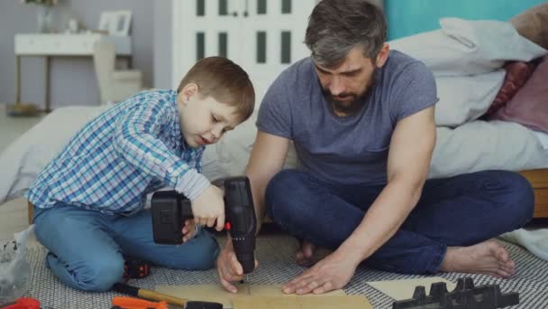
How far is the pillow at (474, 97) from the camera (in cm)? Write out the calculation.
Edge pixels: (435, 78), (504, 78)
Physical span ≈ 22.1 cm
Span in the image = 504 - 435 = 69 px
Focal length ≈ 660 px
Depth = focal length × physical span / span in the image = 660 × 22.1 / 69 = 211.4 cm
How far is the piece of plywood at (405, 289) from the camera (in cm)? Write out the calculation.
Edge pixels: (373, 288), (455, 282)
Physical span ≈ 18.3 cm
Span in the image = √((455 - 373)² + (288 - 282)²) = 82 px
Depth = focal length × physical span / span in the image = 660 × 18.3 / 82 = 147.3 cm
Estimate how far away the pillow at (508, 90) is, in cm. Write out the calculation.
Edge pixels: (518, 61), (487, 119)
Physical span ≈ 22.2 cm
Span in the image = √((518 - 487)² + (119 - 61)²) = 66 px
Depth = focal length × physical span / span in the image = 660 × 22.2 / 66 = 222.0 cm
